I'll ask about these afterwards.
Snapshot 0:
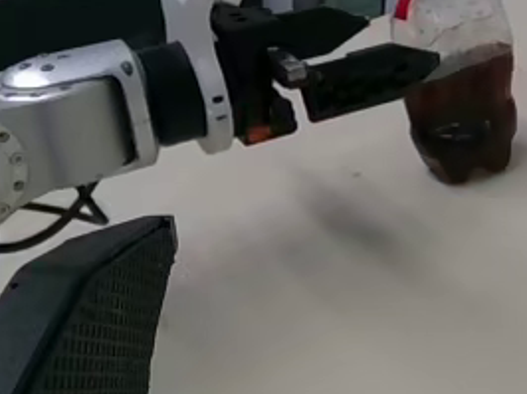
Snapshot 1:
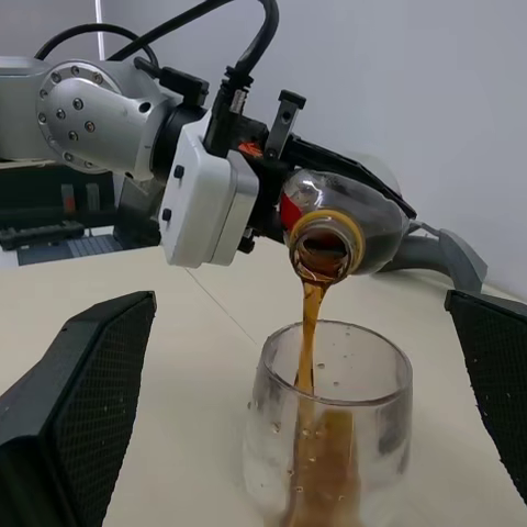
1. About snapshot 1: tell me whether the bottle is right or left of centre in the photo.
right
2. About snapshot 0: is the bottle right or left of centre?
right
